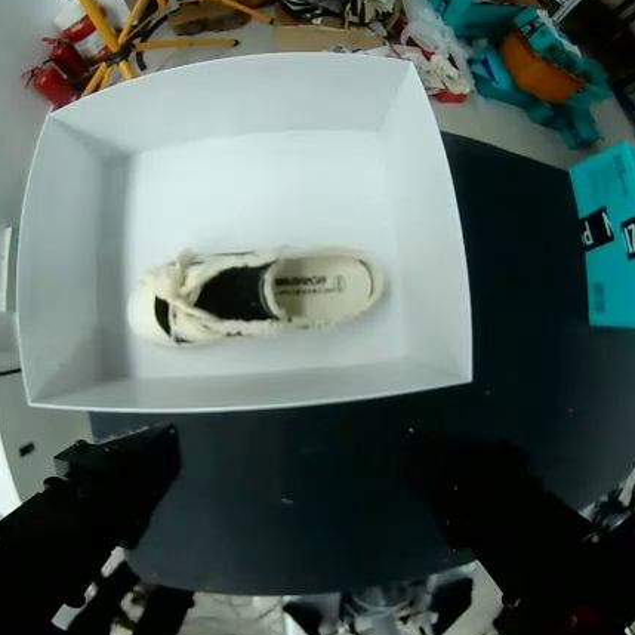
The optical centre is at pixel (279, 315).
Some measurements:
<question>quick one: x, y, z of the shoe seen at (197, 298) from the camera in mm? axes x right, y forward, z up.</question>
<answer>[-85, 280, 21]</answer>
